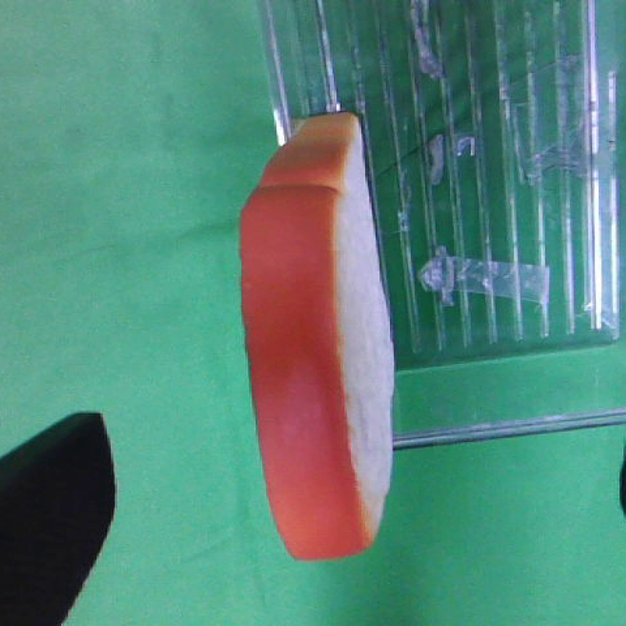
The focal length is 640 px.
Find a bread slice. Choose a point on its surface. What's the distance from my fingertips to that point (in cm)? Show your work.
Where the fingertips would meet: at (366, 453), depth ≈ 12.1 cm
Bread slice: at (314, 313), depth ≈ 12.9 cm
Ahead = object depth − fingertip depth = 12.9 − 12.1 = 0.8 cm
Right of the fingertips ≈ -1.0 cm
Down from the fingertips ≈ -2.6 cm
Distance = √(ahead² + right² + down²) = √(0.8² + (-1.0)² + (-2.6)²) = 2.9 cm
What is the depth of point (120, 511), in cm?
29.6
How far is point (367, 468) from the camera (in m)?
0.151
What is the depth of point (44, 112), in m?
0.245
